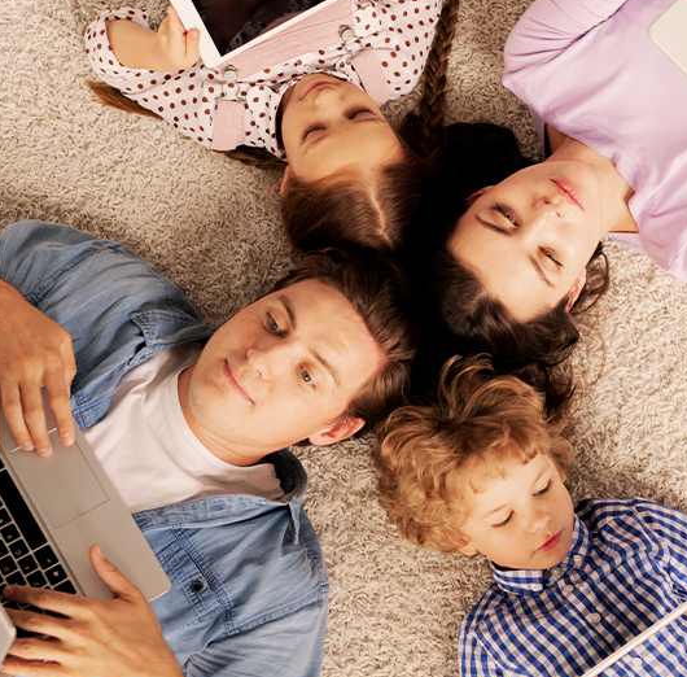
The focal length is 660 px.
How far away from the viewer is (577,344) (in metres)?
1.26

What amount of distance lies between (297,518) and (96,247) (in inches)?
23.0

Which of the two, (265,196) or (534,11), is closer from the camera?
(534,11)

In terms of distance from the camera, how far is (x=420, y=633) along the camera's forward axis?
4.17 ft

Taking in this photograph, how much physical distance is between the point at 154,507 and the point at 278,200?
604 millimetres

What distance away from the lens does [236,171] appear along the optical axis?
1.29 meters

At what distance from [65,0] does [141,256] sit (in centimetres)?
50

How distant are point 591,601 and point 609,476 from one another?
24cm

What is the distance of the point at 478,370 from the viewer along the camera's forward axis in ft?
3.73

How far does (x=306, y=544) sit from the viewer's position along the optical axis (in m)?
1.18

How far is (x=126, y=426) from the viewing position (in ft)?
3.68

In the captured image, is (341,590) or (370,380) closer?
(370,380)

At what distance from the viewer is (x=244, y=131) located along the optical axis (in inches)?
48.7

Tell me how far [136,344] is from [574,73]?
2.90 ft

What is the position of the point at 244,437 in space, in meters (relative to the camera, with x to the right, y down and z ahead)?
(-0.15, 0.15, 1.06)

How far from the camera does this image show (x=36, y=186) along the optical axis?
4.17ft

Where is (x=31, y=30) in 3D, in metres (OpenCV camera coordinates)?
(-0.59, -0.58, 1.25)

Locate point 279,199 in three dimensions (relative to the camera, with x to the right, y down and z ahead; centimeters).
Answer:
(-13, -27, 130)

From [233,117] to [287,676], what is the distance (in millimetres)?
955

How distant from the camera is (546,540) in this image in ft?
3.67

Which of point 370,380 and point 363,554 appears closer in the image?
point 370,380
